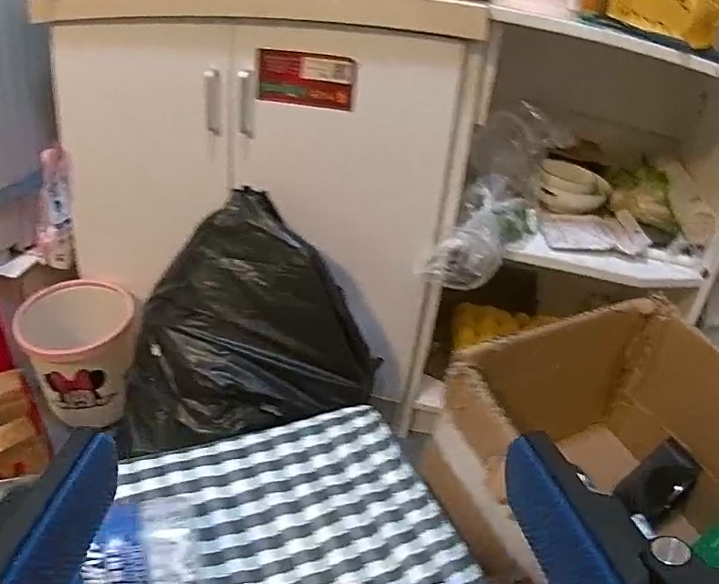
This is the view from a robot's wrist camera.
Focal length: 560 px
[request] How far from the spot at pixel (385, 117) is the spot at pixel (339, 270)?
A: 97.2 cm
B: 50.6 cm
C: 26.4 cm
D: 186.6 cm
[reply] C
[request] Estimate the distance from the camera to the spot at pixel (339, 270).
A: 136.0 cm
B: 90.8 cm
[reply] B
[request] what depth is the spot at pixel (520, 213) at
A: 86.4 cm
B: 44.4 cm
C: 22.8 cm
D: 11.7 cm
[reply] A
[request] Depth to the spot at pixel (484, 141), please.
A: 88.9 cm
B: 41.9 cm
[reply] A
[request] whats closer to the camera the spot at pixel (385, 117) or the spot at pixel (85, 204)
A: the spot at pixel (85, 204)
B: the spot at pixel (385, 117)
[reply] B
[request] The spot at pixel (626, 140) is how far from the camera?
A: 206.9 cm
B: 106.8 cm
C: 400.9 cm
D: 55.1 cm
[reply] B
